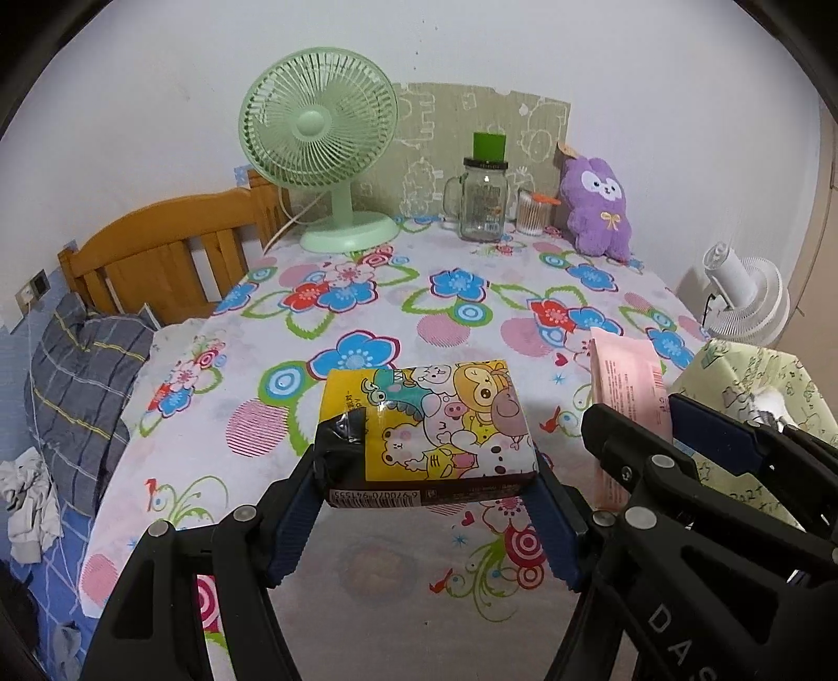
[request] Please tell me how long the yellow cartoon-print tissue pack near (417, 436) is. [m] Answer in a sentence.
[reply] Taking its longest dimension, the yellow cartoon-print tissue pack near (417, 436) measures about 0.073 m.
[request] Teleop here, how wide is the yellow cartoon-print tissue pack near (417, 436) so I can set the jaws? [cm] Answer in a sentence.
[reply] The real width of the yellow cartoon-print tissue pack near (417, 436) is roughly 4.9 cm.
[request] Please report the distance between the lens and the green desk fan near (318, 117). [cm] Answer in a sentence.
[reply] Looking through the camera, the green desk fan near (318, 117) is about 29.1 cm away.
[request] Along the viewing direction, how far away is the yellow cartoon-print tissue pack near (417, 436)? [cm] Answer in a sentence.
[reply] From the viewpoint of this photo, the yellow cartoon-print tissue pack near (417, 436) is 10.5 cm away.
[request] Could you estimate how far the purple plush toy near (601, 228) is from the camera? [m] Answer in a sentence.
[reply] From the viewpoint of this photo, the purple plush toy near (601, 228) is 0.466 m away.
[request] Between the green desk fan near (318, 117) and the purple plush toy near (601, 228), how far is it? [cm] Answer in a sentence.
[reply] Measured in 3D, the distance from the purple plush toy near (601, 228) to the green desk fan near (318, 117) is 47.6 cm.
